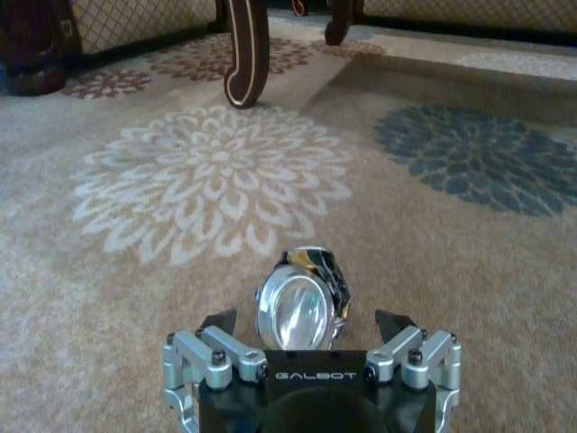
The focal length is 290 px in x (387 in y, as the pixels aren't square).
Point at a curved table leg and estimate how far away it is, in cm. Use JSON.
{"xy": [245, 78], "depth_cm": 64.9}
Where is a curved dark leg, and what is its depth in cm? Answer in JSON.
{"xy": [335, 32], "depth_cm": 119.7}
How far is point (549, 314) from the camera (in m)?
0.286
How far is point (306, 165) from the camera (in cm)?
49.2
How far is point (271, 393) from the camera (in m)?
0.119
